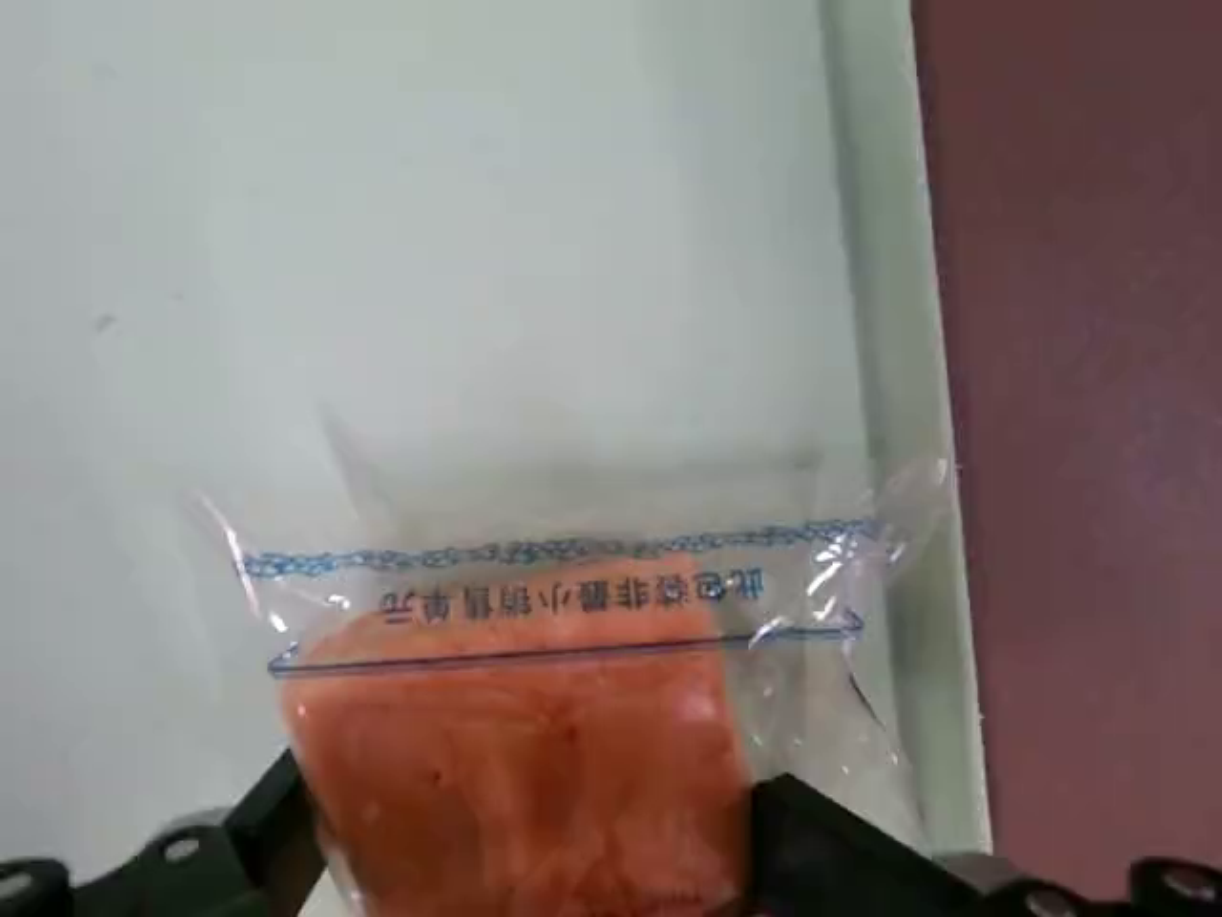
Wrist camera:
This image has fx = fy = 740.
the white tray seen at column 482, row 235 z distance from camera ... 150 mm
